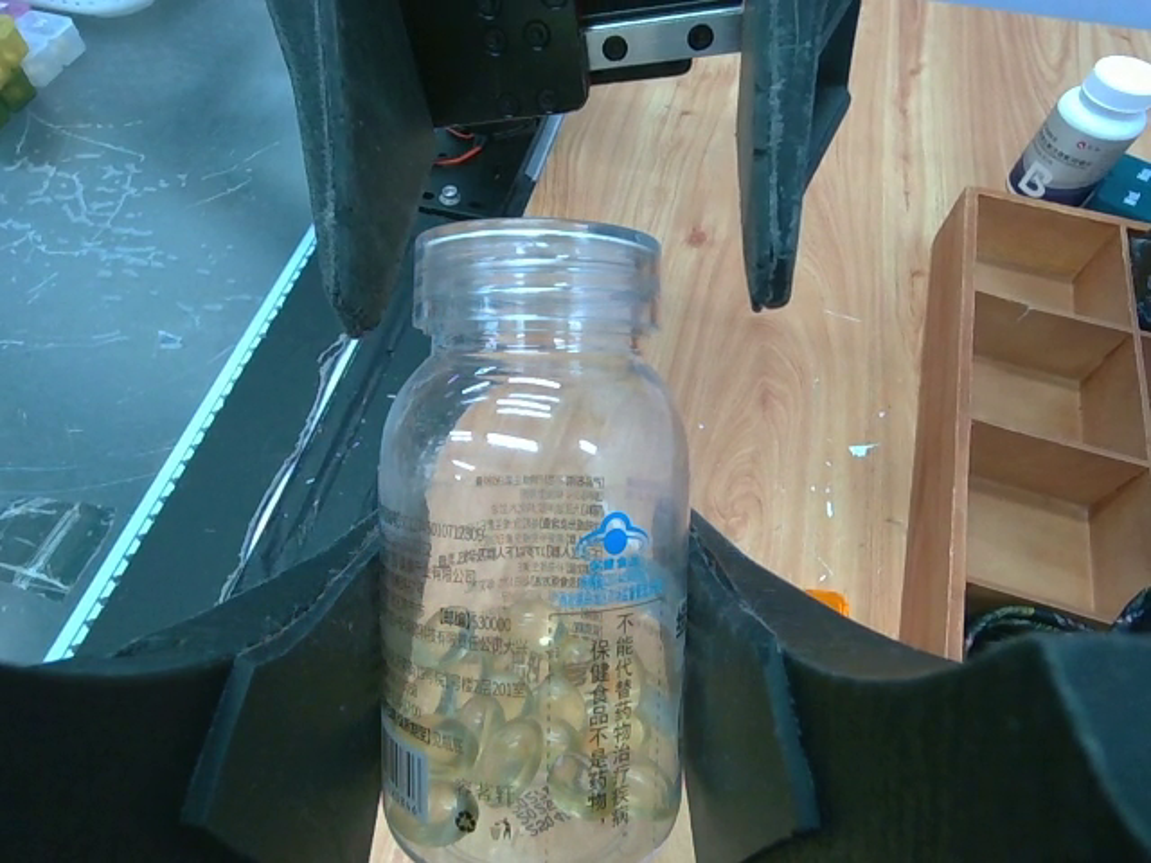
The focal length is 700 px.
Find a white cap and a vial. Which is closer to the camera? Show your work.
White cap: at (1117, 81), depth ≈ 40.6 cm
Vial: at (533, 448), depth ≈ 9.1 cm
Compare the depths: 9.1 < 40.6
Answer: vial
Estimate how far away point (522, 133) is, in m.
0.489
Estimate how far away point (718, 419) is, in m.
0.384
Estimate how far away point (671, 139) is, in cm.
50.5
